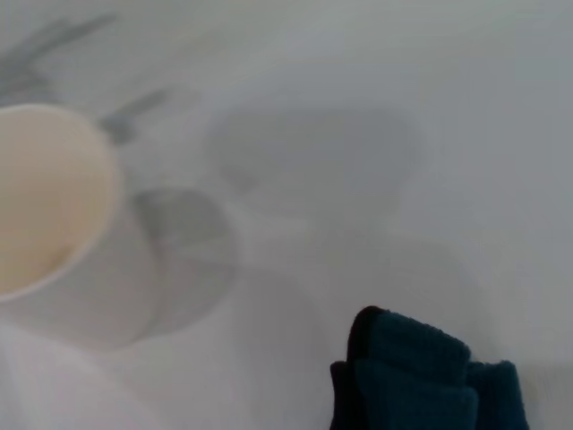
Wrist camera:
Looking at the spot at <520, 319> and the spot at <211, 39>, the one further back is the spot at <211, 39>.
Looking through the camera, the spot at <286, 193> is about 27.8cm away.
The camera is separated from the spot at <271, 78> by 31.7cm.
